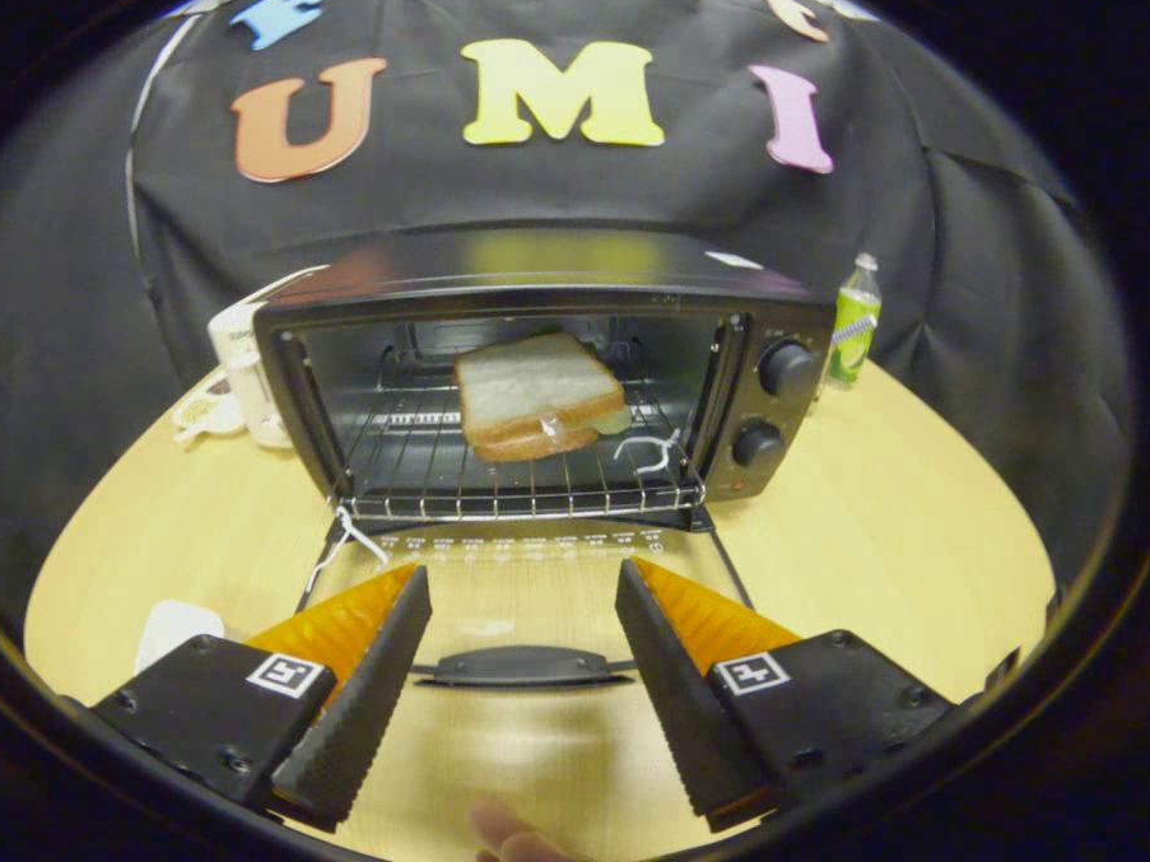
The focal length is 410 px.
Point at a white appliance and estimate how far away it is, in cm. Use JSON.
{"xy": [242, 372], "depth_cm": 30.5}
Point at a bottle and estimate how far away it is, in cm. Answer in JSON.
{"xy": [851, 308], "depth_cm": 38.1}
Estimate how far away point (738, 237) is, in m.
0.641
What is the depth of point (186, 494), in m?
0.300
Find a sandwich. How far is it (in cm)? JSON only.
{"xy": [536, 395], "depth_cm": 26.7}
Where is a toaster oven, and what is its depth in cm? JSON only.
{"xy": [541, 279], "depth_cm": 19.2}
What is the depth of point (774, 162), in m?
0.539
